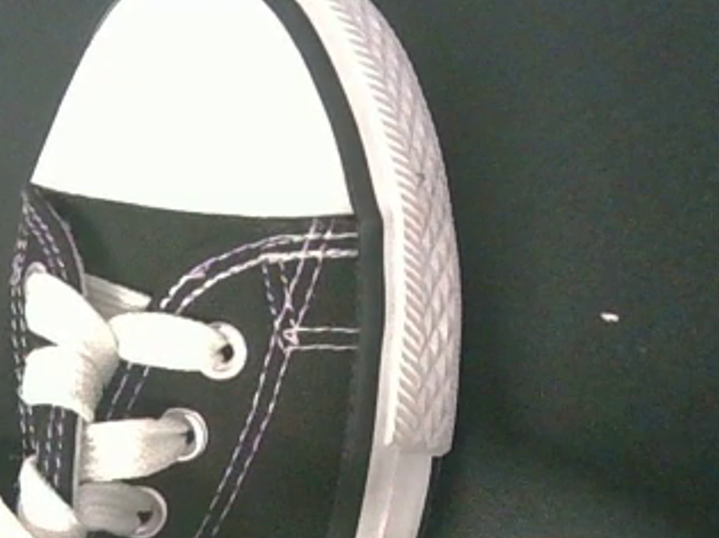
(1) Depth of the spot at pixel (x=446, y=370) from the viewer in cm? Format: JSON
Solution: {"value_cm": 15.0}
(2) Tell me how far it is between the spot at pixel (x=571, y=507) and the spot at pixel (x=361, y=210). Measure in cm. Format: JSON
Solution: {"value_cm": 6.0}
(3) How much distance separates the camera from the spot at pixel (x=179, y=311) in cm? Format: JSON
Solution: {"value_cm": 14.7}
(4) Please estimate how far the spot at pixel (x=112, y=208) lies from the spot at pixel (x=466, y=83). Measure in cm. Format: JSON
Solution: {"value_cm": 7.1}
(5) the camera and the spot at pixel (x=361, y=210) less than 20 cm apart? Format: JSON
Solution: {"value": true}
(6) Which is at less depth: the spot at pixel (x=571, y=507) or the spot at pixel (x=466, y=83)? Format: JSON
Solution: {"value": "spot at pixel (x=571, y=507)"}
(7) how far away is the spot at pixel (x=112, y=208) from the camera in this shot
Measure in cm. Format: JSON
Solution: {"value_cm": 15.6}
(8) Give me the range from the camera to the spot at pixel (x=653, y=188). Measure in cm. Format: JSON
Solution: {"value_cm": 15.9}
